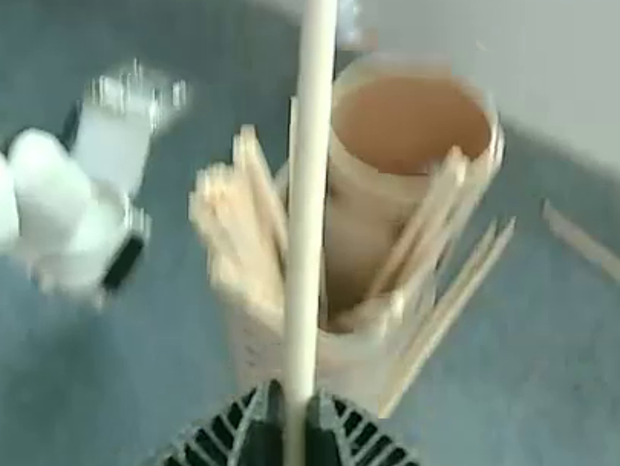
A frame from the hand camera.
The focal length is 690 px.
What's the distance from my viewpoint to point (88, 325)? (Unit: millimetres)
Point (88, 325) sits about 431 millimetres away.
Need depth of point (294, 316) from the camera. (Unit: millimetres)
The depth is 126 millimetres.
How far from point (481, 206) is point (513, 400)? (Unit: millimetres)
Just about 154 millimetres.
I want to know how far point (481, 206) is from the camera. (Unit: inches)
Roughly 19.9 inches from the viewpoint.
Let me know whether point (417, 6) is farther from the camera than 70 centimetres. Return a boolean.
False
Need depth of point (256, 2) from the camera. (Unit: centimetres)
I'd estimate 61.6 centimetres.
